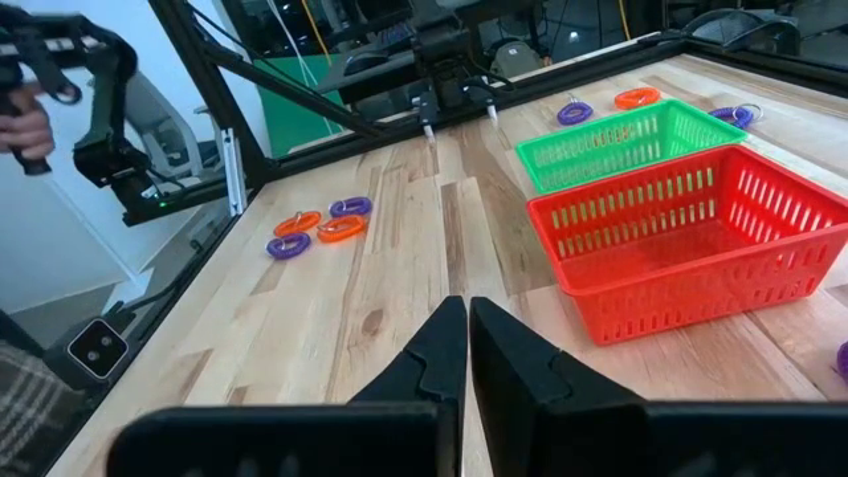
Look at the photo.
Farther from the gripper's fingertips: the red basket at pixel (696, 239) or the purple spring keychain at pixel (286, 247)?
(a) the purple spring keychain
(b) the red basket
(a)
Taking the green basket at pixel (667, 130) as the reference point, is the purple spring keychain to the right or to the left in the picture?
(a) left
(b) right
(a)
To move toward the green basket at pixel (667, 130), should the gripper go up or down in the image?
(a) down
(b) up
(b)
